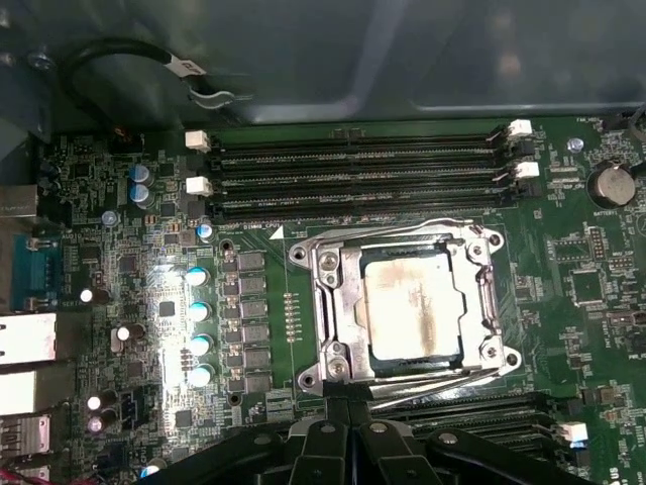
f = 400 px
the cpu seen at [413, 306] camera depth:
0.178 m
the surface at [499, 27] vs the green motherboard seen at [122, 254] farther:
the green motherboard seen at [122, 254]
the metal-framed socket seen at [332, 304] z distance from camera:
0.177 m
